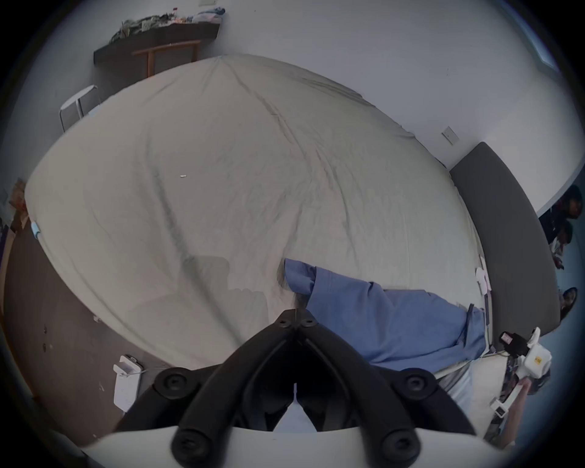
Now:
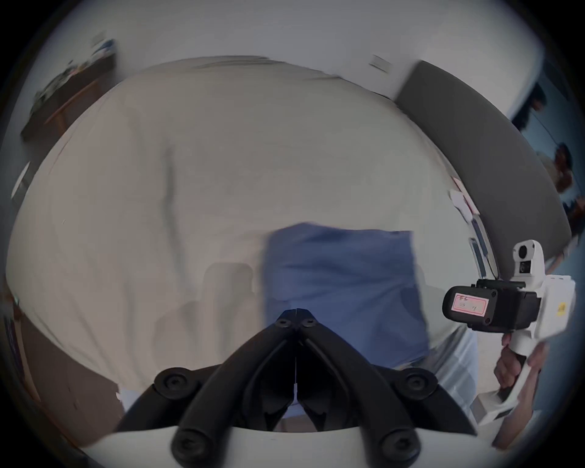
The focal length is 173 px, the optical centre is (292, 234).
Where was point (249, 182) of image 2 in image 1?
[372, 227]
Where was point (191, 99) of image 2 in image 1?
[304, 116]
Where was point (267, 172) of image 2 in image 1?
[380, 221]
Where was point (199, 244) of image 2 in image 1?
[347, 269]
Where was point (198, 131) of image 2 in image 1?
[324, 158]
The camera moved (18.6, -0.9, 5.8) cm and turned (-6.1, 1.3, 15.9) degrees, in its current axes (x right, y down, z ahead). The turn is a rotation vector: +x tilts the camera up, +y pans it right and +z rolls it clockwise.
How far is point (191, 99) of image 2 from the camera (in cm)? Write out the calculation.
Same point in image 1: (304, 116)
Lens distortion: too large to triangulate
Depth ≈ 30.3 cm
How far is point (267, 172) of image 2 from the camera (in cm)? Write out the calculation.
Same point in image 1: (380, 221)
Lens distortion: too large to triangulate
Depth ≈ 25.0 cm
